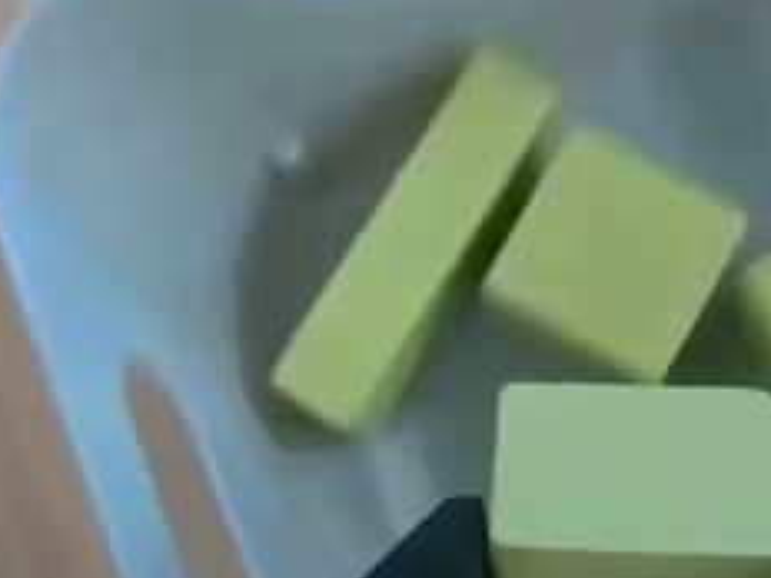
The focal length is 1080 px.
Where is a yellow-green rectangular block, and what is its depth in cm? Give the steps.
Pixel: (350, 357)
Opposite edges: (314, 417), (531, 75)
Size in pixels = √((531 - 314)² + (417 - 75)²) = 405 px
True size ≈ 6.2 cm
Distance = focal length · true size / size in pixels = 1080 · 6.2 / 405 = 16.5 cm
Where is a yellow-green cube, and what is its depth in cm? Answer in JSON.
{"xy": [653, 516], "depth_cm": 9.5}
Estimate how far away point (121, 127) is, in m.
0.137
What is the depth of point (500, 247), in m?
0.179
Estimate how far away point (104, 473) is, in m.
0.114
